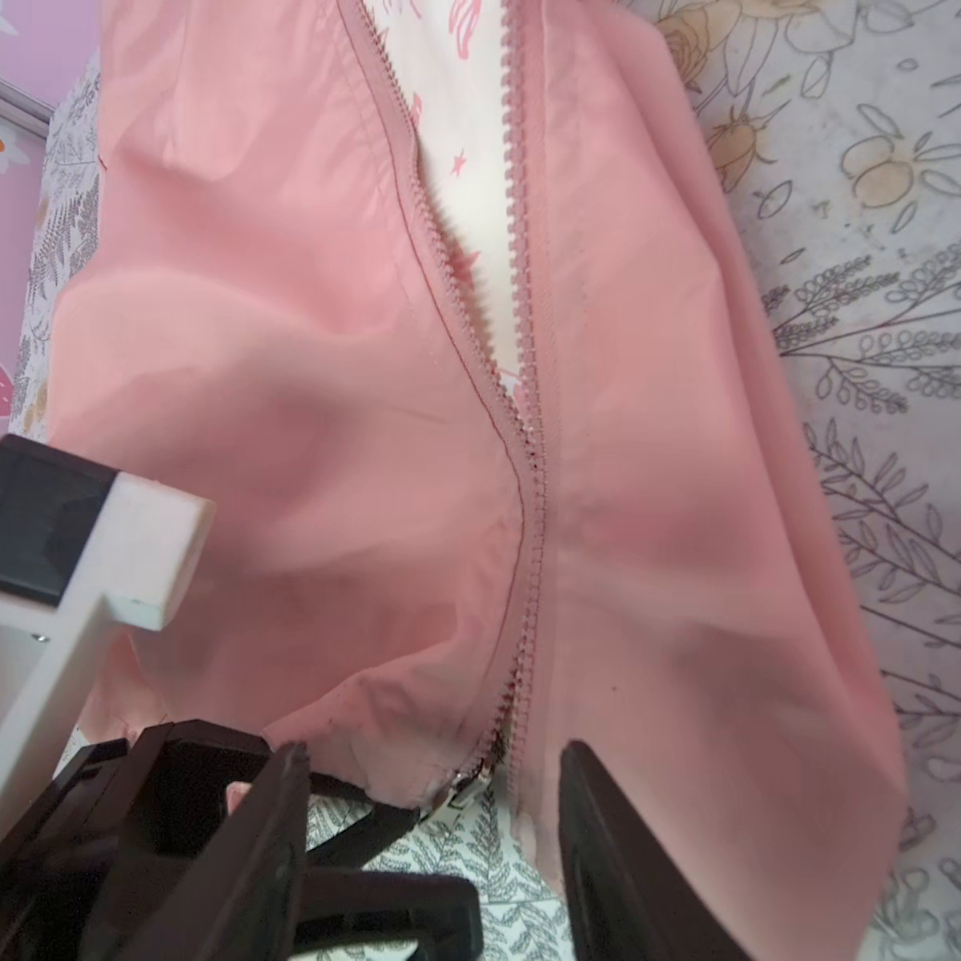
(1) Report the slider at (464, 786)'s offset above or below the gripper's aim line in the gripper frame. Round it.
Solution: Shift 7 centimetres down.
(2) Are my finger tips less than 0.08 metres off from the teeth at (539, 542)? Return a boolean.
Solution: true
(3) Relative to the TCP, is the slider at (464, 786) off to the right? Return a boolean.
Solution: true
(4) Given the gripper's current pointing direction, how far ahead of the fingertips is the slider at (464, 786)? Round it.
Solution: Something like 5 centimetres.
